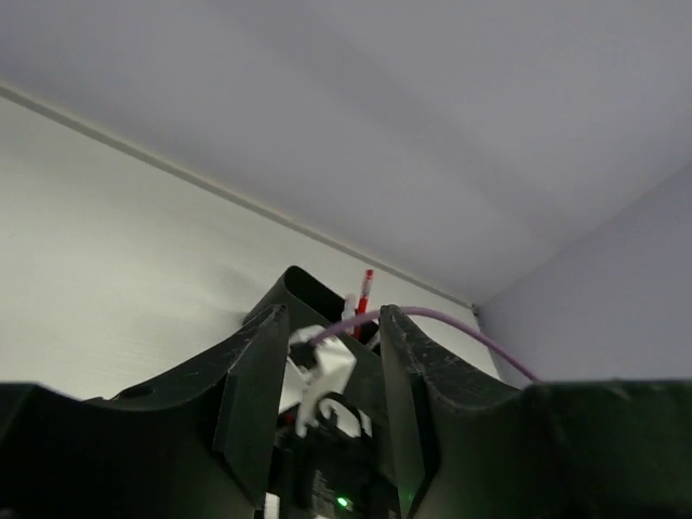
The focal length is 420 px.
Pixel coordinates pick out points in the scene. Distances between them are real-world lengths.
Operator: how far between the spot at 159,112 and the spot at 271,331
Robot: 0.563 metres
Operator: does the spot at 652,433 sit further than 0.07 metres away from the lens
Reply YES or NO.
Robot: NO
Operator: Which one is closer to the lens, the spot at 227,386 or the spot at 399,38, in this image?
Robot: the spot at 227,386
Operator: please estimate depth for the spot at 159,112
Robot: 0.574 metres
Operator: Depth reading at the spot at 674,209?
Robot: 0.785 metres
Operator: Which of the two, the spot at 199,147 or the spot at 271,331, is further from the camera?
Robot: the spot at 199,147
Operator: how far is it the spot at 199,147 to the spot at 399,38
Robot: 0.320 metres
